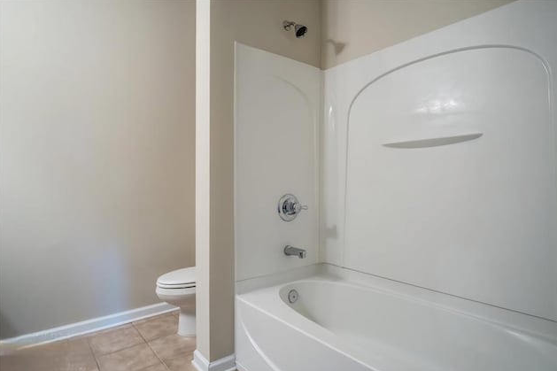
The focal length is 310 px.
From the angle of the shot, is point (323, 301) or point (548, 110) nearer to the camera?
point (548, 110)

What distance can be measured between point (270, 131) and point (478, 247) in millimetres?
1253

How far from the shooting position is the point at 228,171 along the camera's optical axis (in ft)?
5.71

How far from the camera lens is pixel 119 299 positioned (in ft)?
7.74

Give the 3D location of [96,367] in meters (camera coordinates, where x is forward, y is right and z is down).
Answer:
(1.78, -1.03, 1.03)

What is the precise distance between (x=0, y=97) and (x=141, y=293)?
1609mm

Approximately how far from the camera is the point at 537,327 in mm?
1299

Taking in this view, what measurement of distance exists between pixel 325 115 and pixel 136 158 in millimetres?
1465

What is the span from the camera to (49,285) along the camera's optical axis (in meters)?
2.09

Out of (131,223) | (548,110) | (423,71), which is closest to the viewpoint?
(548,110)

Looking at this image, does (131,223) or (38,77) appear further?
(131,223)

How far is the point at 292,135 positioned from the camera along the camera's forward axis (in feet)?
6.67

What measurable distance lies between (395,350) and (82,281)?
2.08 m

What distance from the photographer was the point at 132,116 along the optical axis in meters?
2.39

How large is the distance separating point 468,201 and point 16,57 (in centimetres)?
273

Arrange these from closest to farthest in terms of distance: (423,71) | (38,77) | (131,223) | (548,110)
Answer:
(548,110) < (423,71) < (38,77) < (131,223)

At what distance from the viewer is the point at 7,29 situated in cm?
193

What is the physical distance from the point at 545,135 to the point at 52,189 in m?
2.72

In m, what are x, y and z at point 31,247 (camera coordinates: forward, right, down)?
(2.03, -1.59, 0.40)

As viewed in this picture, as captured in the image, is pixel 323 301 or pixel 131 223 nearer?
pixel 323 301

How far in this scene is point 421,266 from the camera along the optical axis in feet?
5.48

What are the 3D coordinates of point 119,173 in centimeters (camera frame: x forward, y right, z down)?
(235, -119, -9)

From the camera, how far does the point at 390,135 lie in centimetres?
180
